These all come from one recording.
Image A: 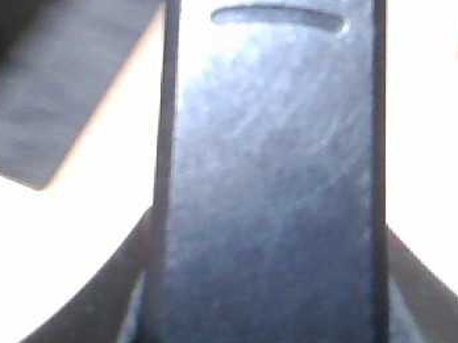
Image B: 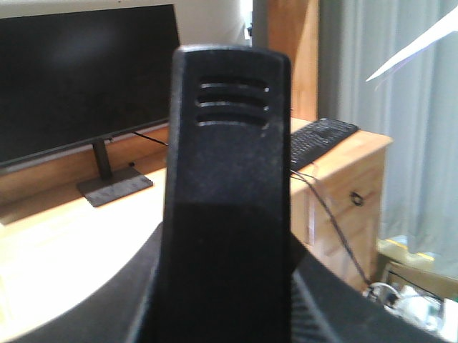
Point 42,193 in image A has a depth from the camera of 16.1 in.
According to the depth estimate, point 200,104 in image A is 3.2 in from the camera.
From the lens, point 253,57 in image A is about 3.2 in away.
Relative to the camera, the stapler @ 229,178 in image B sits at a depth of 3.3 in.
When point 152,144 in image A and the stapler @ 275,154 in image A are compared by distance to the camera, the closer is the stapler @ 275,154 in image A.
